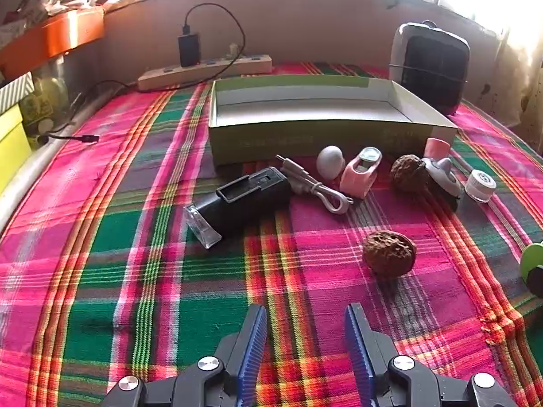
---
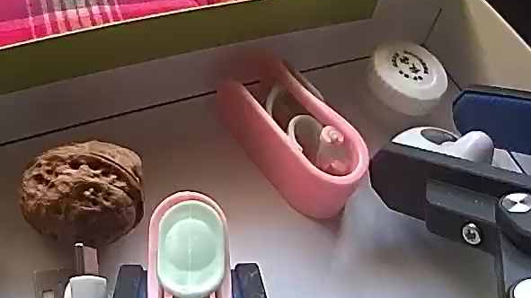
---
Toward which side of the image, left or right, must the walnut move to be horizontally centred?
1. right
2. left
1
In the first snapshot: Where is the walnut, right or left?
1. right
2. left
1
